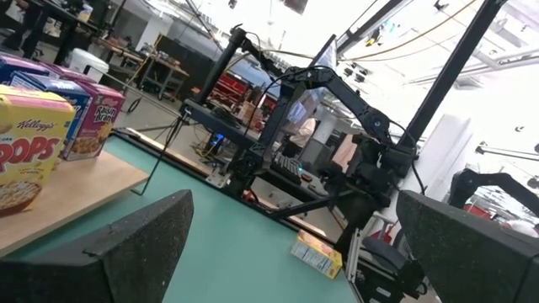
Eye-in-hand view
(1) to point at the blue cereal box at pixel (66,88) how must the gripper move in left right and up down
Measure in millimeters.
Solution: left: 269 / up: 17
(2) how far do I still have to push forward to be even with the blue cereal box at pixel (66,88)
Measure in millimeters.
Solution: 249
